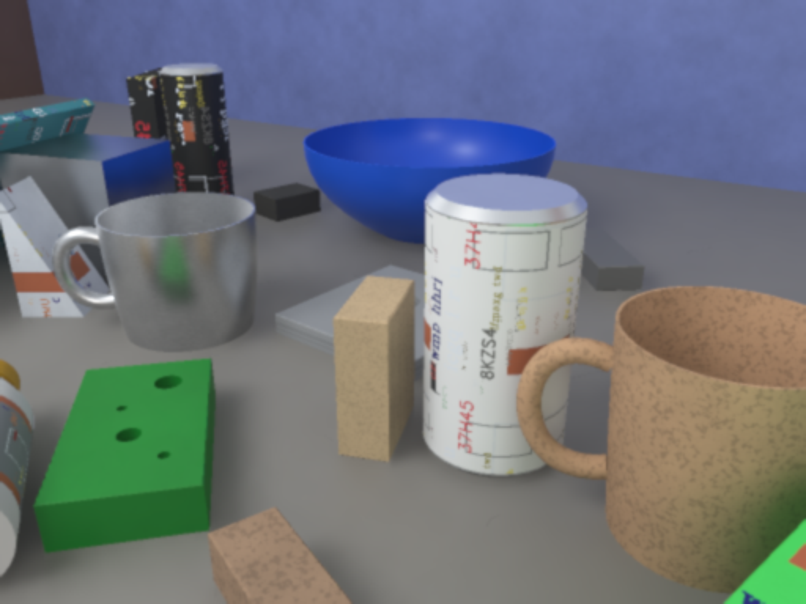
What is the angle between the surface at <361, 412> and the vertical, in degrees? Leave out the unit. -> 0
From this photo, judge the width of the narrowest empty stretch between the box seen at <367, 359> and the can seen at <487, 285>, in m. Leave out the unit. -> 0.01
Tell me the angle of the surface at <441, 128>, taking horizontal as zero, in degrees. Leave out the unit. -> 83
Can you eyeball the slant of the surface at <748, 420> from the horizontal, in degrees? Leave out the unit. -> 87
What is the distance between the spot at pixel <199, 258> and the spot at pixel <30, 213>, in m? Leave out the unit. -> 0.15
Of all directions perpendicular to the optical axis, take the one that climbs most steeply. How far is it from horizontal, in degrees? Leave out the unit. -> 67
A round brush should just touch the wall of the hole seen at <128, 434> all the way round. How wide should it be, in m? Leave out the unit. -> 0.01
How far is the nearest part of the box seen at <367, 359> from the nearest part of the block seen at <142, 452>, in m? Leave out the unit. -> 0.06
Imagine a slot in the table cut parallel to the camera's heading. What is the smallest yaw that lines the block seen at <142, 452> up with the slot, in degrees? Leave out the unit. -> 12
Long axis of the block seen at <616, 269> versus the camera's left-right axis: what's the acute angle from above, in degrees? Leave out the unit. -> 84
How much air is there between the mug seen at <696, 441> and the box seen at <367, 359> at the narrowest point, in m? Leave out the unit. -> 0.06
